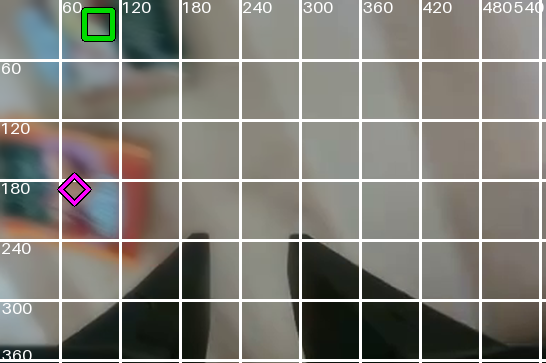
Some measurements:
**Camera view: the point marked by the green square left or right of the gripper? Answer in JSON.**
{"result": "left"}

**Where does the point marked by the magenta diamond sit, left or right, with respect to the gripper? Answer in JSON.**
{"result": "left"}

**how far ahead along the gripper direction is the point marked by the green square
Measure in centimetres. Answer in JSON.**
{"result_cm": 9.7}

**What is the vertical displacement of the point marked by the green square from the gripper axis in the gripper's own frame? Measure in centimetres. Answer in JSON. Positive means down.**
{"down_cm": -4.6}

